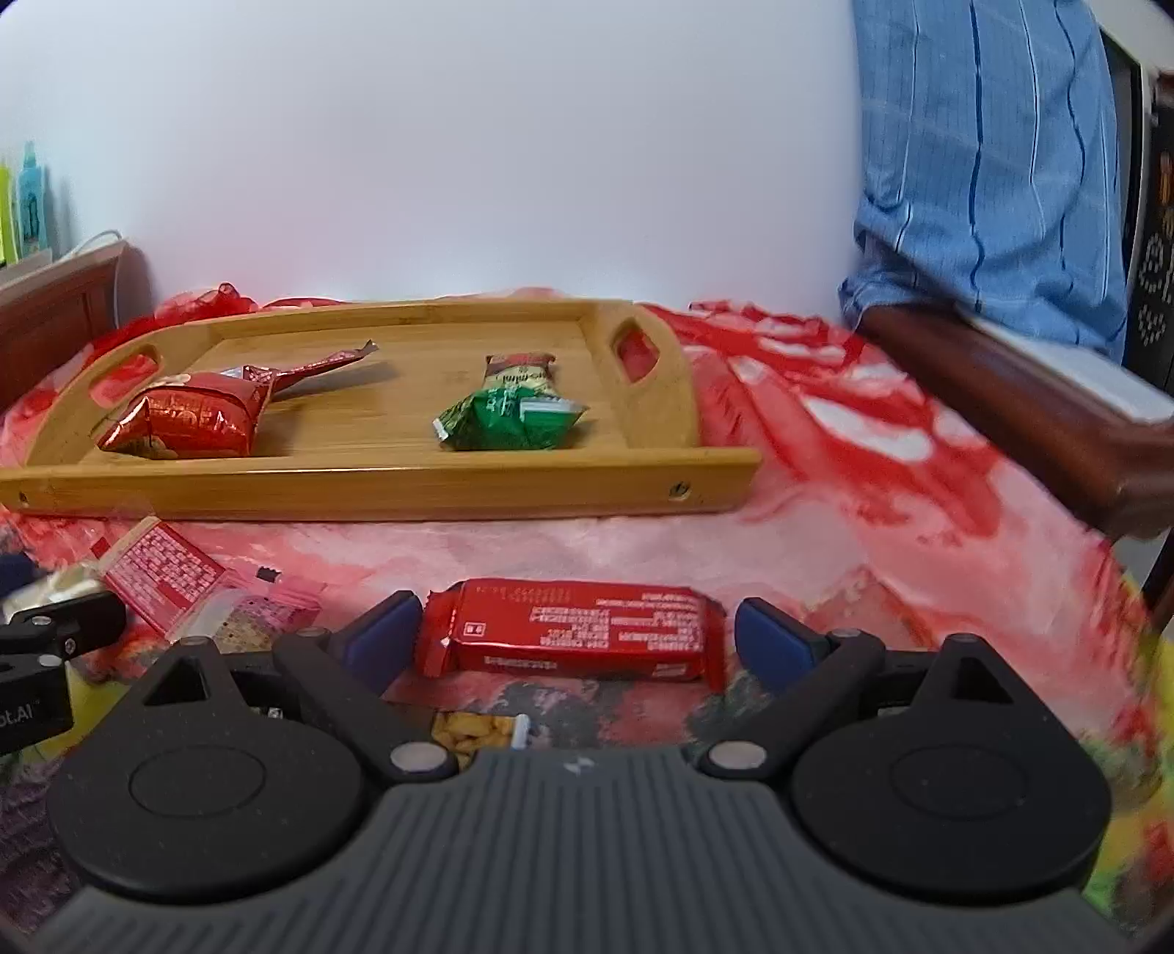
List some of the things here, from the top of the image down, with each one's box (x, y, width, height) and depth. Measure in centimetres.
- wooden tray: [0, 300, 759, 220]; 23.9 cm
- red snack bag: [222, 340, 156, 54]; 25.9 cm
- red snack bag: [96, 372, 175, 87]; 19.4 cm
- green snack bag: [433, 387, 153, 63]; 21.6 cm
- red snack bag: [98, 517, 224, 135]; 15.0 cm
- red snack bag: [415, 578, 310, 114]; 14.6 cm

